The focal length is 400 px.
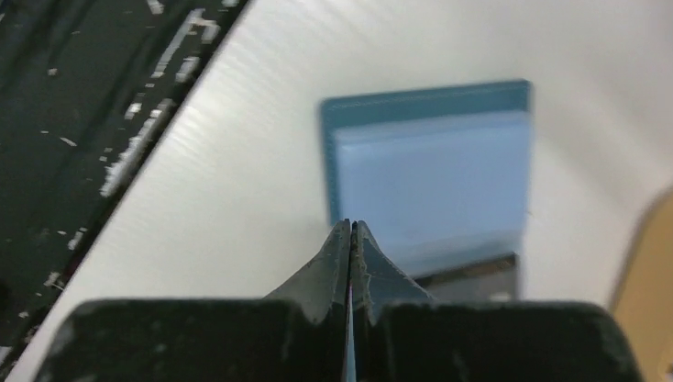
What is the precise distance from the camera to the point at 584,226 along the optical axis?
0.220 m

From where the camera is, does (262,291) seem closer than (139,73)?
No

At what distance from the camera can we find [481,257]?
0.198m

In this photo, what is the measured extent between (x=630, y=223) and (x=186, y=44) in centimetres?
25.6

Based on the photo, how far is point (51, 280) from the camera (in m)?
0.170

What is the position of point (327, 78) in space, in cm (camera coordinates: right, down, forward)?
(-0.4, -4.8, 17.0)

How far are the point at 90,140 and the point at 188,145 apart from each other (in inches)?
1.41

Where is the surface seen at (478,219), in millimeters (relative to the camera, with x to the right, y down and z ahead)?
(70, 14, 192)

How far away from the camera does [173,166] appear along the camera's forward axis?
0.167 meters

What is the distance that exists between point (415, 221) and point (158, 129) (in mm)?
118

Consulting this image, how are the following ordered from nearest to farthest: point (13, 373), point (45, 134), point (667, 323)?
point (45, 134), point (13, 373), point (667, 323)

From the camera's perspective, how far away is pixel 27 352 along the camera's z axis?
0.176 metres

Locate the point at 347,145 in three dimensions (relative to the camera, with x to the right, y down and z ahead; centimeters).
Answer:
(0.5, -2.0, 17.0)

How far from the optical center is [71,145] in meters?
0.157

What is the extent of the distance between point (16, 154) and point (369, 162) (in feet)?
0.448

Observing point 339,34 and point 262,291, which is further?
point 262,291

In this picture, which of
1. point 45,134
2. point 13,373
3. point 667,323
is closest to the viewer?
point 45,134

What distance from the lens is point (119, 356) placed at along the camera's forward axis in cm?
3.2

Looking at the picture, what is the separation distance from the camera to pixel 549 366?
3.0cm

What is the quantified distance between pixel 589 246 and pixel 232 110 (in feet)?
0.691

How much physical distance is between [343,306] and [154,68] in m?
0.129

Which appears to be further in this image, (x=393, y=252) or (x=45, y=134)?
(x=393, y=252)

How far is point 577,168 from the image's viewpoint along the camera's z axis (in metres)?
0.209
